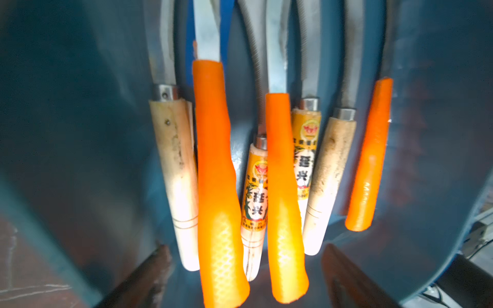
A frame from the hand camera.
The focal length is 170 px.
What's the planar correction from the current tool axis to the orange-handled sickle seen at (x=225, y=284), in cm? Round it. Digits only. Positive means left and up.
[1, -3]
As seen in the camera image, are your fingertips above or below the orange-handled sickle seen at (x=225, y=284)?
Above.
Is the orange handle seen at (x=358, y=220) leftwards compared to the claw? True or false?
False.
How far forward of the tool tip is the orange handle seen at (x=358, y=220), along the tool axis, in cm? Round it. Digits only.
7
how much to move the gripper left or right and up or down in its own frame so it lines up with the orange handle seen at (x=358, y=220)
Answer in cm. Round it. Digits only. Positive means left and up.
[-12, -6]
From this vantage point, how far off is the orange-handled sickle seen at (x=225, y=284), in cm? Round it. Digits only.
11
